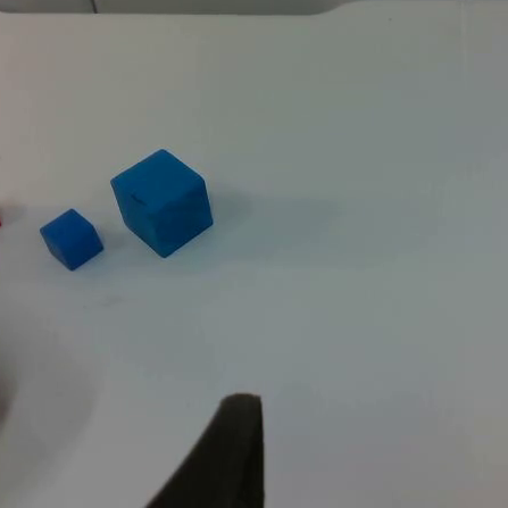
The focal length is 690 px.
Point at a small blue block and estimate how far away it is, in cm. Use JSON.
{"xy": [71, 238], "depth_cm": 49.5}
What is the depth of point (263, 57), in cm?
67.7
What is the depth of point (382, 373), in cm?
43.9
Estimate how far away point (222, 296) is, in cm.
48.7
